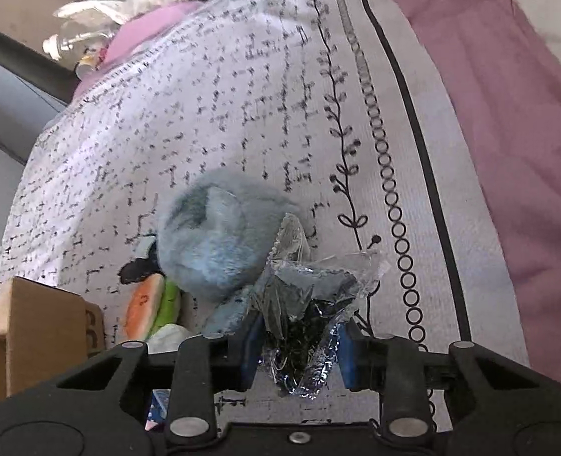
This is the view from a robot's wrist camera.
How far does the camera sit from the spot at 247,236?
Depth: 21.4 centimeters.
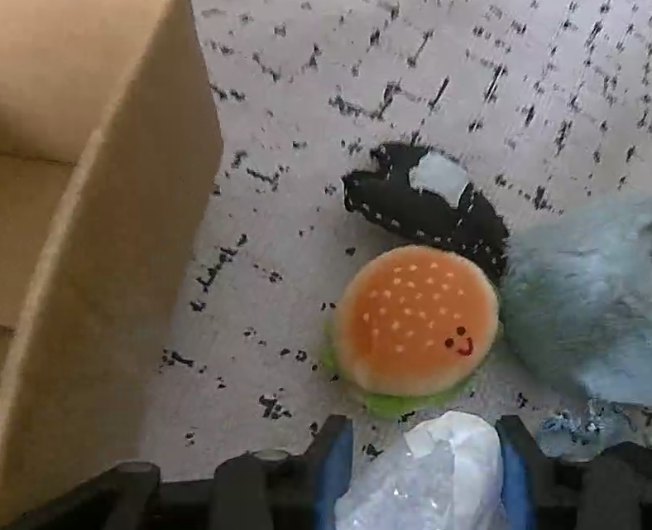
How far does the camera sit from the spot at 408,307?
Depth: 18.6 centimeters.
